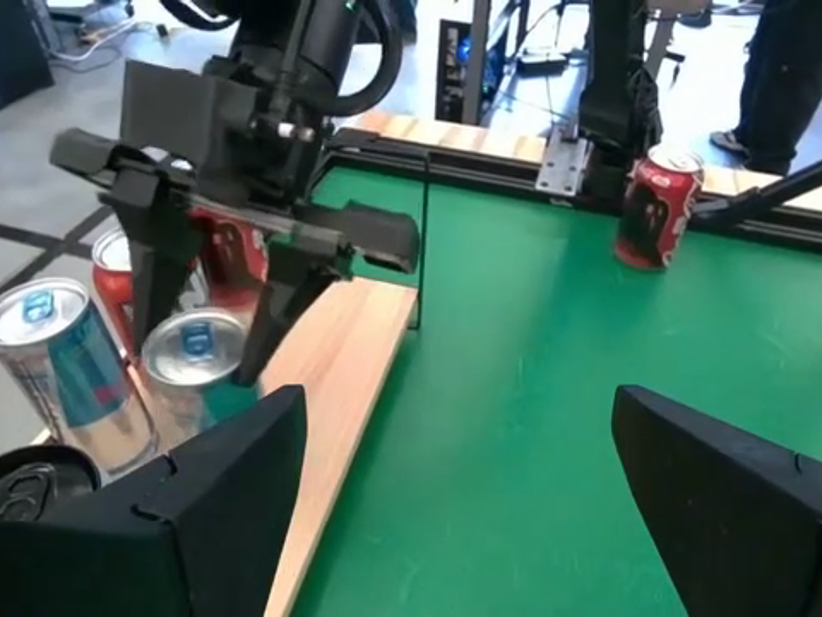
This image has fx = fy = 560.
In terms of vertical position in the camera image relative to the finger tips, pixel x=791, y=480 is further down.
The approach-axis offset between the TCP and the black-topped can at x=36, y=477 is 6 centimetres.
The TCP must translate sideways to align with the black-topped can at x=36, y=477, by 14 centimetres to the left.
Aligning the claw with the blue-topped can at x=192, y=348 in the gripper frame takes 12 centimetres to the left and 5 centimetres down.
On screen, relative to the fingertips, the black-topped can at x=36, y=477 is lower.
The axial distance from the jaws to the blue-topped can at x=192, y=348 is 15 centimetres.
